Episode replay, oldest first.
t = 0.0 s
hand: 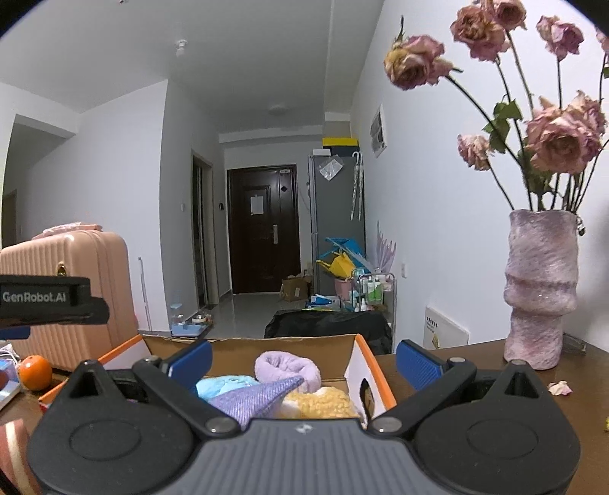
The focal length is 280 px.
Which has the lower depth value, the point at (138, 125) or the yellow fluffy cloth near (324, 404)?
the yellow fluffy cloth near (324, 404)
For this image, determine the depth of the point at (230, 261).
approximately 4.67 metres
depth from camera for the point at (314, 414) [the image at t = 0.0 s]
approximately 0.23 metres
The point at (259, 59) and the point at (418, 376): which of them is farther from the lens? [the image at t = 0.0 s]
the point at (259, 59)
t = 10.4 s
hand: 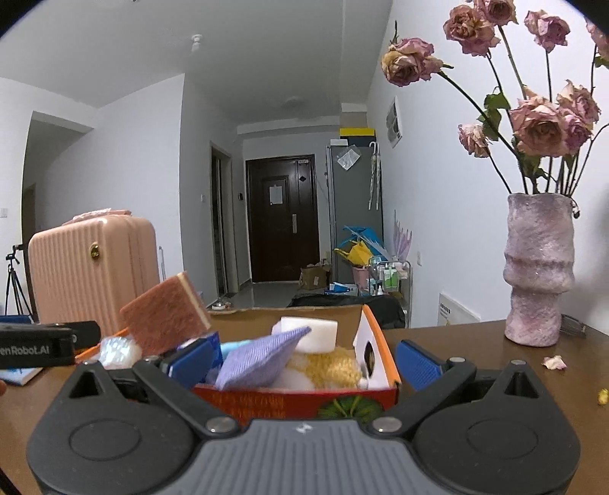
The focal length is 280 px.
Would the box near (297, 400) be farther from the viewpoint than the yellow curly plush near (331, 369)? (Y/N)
N
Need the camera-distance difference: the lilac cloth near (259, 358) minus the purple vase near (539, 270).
approximately -0.10 metres
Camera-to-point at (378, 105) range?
approximately 2.44 metres
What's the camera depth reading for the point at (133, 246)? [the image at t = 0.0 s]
approximately 2.42 metres
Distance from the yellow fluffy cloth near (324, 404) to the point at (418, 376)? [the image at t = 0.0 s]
approximately 0.15 metres
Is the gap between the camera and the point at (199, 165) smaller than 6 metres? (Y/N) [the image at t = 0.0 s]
Y
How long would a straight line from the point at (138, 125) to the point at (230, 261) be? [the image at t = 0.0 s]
approximately 2.79 metres
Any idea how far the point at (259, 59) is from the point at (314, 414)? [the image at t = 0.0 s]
approximately 2.97 metres
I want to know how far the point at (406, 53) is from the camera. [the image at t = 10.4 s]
approximately 0.21 metres
